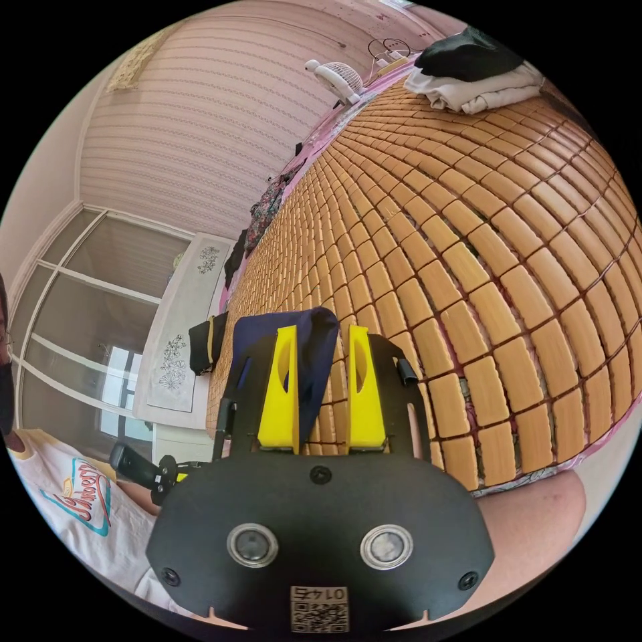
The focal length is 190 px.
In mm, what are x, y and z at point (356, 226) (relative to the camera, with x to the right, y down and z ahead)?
(50, -136, 231)

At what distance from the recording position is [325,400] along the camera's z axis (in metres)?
0.202

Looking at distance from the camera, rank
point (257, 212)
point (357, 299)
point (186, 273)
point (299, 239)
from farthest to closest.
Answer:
point (186, 273) → point (257, 212) → point (299, 239) → point (357, 299)

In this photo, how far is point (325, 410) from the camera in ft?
0.647

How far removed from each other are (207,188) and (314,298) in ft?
7.152

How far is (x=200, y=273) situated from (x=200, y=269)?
2.67 inches

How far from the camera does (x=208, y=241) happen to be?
72.12 inches

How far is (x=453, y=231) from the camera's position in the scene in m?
0.122

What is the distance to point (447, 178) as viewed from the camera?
4.96 inches

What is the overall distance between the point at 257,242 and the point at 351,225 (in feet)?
2.603

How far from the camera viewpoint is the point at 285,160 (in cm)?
136.6

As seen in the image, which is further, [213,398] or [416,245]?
[213,398]

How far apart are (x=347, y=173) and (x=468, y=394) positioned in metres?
0.415

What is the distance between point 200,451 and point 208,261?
5.767ft

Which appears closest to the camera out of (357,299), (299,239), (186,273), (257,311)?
(357,299)

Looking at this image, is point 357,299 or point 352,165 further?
point 352,165

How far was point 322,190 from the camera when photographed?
0.387m

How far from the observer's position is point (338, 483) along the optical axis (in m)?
0.041

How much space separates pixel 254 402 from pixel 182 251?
255.3 centimetres

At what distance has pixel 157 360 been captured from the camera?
1.096m

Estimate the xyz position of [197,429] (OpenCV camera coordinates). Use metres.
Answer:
(-0.864, 0.719, 1.060)

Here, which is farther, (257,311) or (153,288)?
(153,288)

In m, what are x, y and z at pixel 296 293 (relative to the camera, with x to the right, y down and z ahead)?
(-0.041, -0.059, 0.333)
